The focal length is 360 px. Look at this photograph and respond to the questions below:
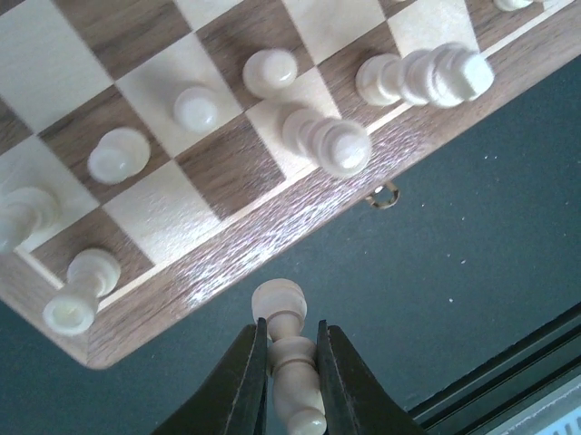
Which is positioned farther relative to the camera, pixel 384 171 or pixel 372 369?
pixel 372 369

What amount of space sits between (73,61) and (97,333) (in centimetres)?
10.1

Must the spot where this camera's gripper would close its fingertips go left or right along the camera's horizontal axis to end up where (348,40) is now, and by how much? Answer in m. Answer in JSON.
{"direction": "right", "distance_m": 0.019}

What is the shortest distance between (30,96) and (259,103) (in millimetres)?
72

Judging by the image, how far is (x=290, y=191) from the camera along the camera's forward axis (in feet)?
0.463

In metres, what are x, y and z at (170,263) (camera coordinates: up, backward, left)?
(-0.017, -0.139, 0.048)

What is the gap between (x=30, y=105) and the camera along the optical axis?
0.111m

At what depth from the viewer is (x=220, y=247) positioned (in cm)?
14.2

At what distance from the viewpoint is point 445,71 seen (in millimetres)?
88

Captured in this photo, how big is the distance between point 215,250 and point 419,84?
9.4cm

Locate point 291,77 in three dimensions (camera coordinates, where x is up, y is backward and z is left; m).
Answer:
(0.041, -0.102, 0.000)

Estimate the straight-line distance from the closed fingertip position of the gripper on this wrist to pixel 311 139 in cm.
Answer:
5.7

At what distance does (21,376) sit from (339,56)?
7.92 inches

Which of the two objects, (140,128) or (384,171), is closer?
(140,128)

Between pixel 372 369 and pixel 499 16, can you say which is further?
pixel 372 369

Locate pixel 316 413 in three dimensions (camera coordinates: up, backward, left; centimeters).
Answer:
(-4.0, -7.3, -0.5)

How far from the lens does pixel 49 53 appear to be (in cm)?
10.7

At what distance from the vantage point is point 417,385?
0.229m

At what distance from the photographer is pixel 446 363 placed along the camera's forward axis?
22.8cm

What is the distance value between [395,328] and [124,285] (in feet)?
0.490

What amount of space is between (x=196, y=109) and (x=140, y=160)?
0.099 ft

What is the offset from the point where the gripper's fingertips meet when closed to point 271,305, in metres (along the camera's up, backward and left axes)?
(0.010, -0.002, 0.006)

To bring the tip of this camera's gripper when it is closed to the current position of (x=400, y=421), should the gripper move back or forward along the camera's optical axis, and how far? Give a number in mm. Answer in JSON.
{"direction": "back", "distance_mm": 45}

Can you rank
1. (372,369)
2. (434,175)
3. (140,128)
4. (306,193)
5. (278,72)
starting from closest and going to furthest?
(278,72)
(140,128)
(306,193)
(434,175)
(372,369)

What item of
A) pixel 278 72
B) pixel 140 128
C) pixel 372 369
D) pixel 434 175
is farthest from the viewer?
pixel 372 369

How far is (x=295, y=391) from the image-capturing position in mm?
73

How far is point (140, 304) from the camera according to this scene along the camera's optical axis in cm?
14.2
